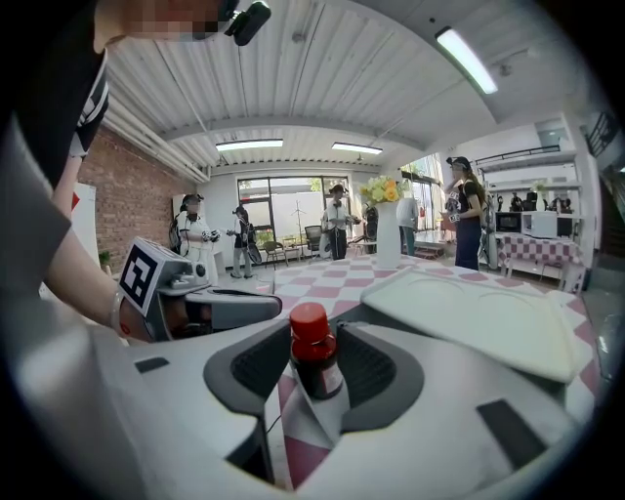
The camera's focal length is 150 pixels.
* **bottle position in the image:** (314, 360)
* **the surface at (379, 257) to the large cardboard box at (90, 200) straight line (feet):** not in the image
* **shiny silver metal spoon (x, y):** can't see any shiny silver metal spoon
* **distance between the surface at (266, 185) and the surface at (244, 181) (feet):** 2.2
